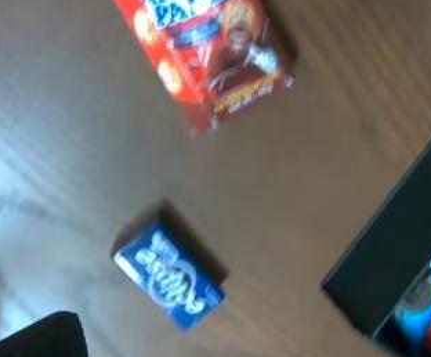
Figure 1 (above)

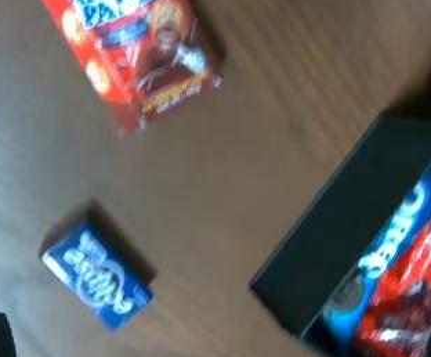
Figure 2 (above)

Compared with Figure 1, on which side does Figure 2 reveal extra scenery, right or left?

right

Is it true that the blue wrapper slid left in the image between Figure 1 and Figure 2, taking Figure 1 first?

yes

